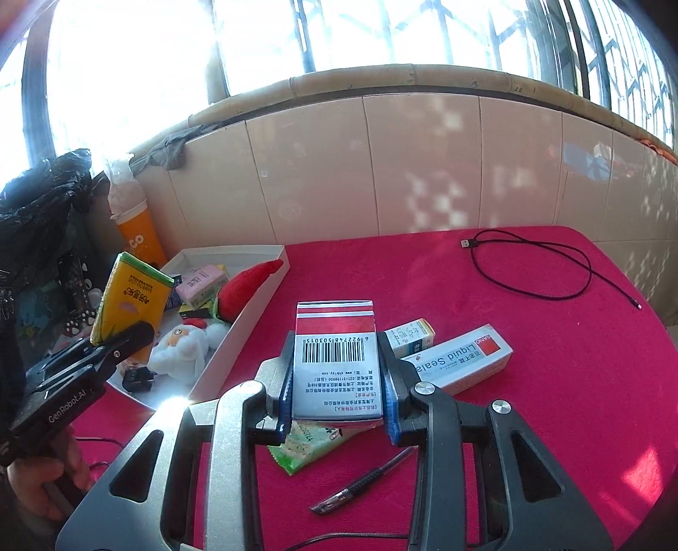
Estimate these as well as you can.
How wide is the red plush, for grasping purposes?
Somewhere near 3.3 centimeters.

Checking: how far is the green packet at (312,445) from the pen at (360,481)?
I get 5.2 centimeters.

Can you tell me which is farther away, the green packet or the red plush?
The red plush is the more distant one.

